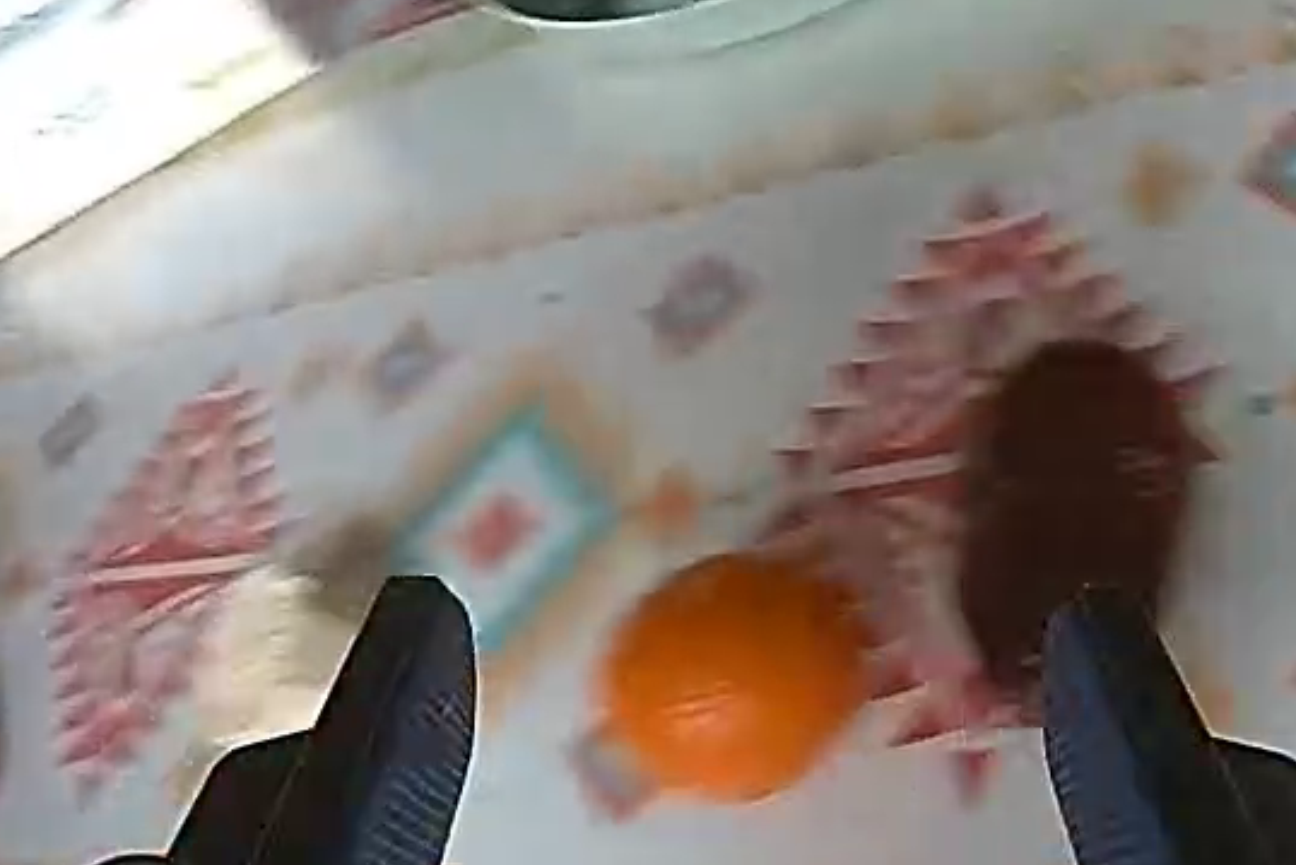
If the arm picks up the dark date and sets it down on the orange seen at column 738, row 699, is its sideways motion in the image rightward? no
Relative to the dark date, is steering to the right a move toward or away from it? toward
